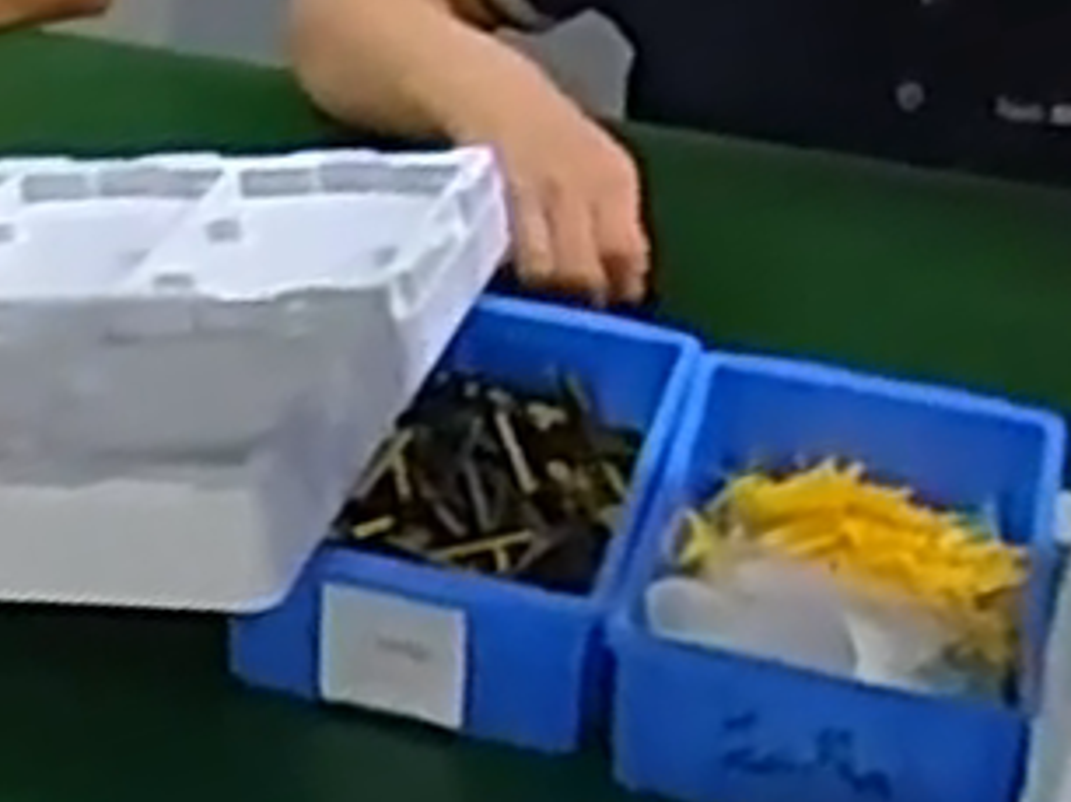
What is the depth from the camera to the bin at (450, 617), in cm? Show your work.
Opposite edges: (521, 298), (397, 720)
Real size across the line of sight ≈ 15.5 cm
Size in the image = √((521 - 397)² + (720 - 298)²) = 440 px
Focal length ≈ 2480 px
Distance = focal length × real size / size in the image = 2480 × 15.5 / 440 = 87.4 cm
